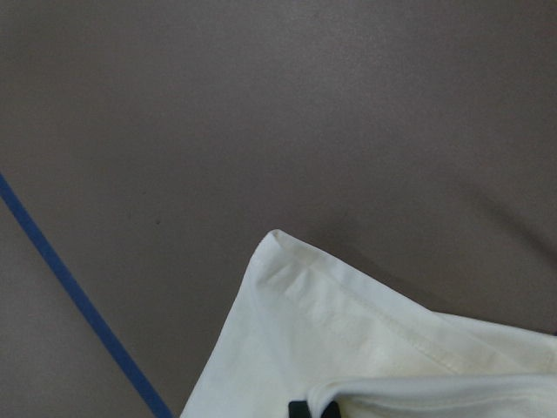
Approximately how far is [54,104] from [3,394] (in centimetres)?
20.1

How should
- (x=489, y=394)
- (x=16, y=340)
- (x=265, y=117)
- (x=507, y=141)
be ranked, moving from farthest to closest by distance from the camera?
1. (x=16, y=340)
2. (x=265, y=117)
3. (x=507, y=141)
4. (x=489, y=394)

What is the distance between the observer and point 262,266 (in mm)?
216

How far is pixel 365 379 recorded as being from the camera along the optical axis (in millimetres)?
170

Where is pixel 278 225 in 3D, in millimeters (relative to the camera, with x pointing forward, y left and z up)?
(225, 0, -10)

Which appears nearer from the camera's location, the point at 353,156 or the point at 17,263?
the point at 353,156

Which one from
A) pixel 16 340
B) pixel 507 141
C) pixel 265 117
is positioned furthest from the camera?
pixel 16 340

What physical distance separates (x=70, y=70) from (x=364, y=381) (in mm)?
266

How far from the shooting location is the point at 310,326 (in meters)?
0.204

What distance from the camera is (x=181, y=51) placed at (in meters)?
0.252

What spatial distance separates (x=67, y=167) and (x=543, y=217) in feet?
0.920

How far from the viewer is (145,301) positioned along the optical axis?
246 millimetres

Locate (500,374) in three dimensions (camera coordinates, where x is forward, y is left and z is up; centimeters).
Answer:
(17.0, -9.4, -7.1)

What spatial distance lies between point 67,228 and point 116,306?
2.48 inches

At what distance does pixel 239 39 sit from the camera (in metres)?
0.241

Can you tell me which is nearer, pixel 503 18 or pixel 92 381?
pixel 503 18

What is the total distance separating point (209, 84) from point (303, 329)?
153 millimetres

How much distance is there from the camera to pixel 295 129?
0.744ft

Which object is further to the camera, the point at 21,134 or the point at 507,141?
the point at 21,134

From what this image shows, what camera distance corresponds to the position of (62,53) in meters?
0.278

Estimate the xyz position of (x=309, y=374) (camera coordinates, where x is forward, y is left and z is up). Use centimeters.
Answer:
(20.1, -1.5, -8.3)

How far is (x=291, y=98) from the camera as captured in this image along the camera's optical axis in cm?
22.9

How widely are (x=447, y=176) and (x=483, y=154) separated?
0.020 m
